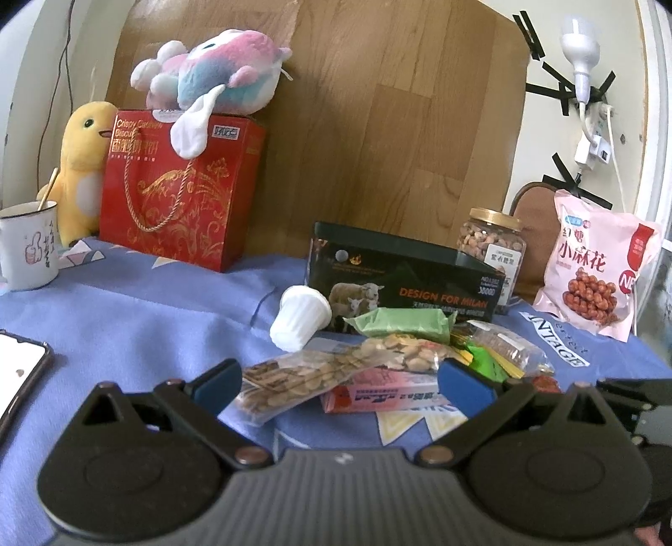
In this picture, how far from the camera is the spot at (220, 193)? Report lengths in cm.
33.7 centimetres
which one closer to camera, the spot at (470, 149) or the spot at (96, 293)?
the spot at (96, 293)
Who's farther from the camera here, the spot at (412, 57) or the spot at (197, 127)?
the spot at (412, 57)
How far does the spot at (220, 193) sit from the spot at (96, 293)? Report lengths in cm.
18.3 centimetres
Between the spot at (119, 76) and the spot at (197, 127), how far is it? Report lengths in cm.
32.7 centimetres
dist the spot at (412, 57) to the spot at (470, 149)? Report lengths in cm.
17.7 centimetres
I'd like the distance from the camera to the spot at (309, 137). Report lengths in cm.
43.5 centimetres
